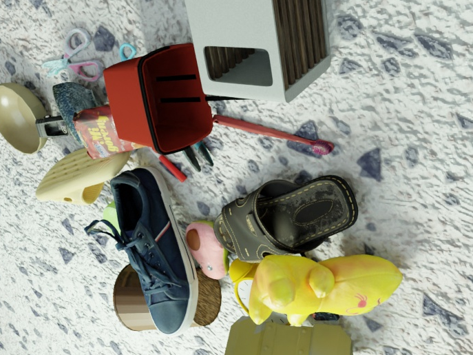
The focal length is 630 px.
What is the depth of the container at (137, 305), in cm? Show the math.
Opposite edges: (112, 295), (221, 301)
Real size ≈ 20.2 cm
Size in the image = √((221 − 112)² + (301 − 295)²) = 109 px
Distance = focal length × real size ÷ size in the image = 630 × 20.2 ÷ 109 = 116.8 cm
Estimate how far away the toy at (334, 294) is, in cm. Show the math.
Opposite edges: (250, 288), (397, 287)
Real size ≈ 20.4 cm
Size in the image = √((397 − 250)² + (288 − 287)²) = 147 px
Distance = focal length × real size ÷ size in the image = 630 × 20.4 ÷ 147 = 87.4 cm
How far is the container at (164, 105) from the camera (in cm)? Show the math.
Opposite edges: (148, 53), (176, 153)
Real size ≈ 14.6 cm
Size in the image = √((176 − 148)² + (153 − 53)²) = 104 px
Distance = focal length × real size ÷ size in the image = 630 × 14.6 ÷ 104 = 88.4 cm
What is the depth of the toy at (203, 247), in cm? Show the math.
Opposite edges: (193, 222), (222, 278)
Real size ≈ 10.8 cm
Size in the image = √((222 − 193)² + (278 − 222)²) = 63 px
Distance = focal length × real size ÷ size in the image = 630 × 10.8 ÷ 63 = 108.0 cm
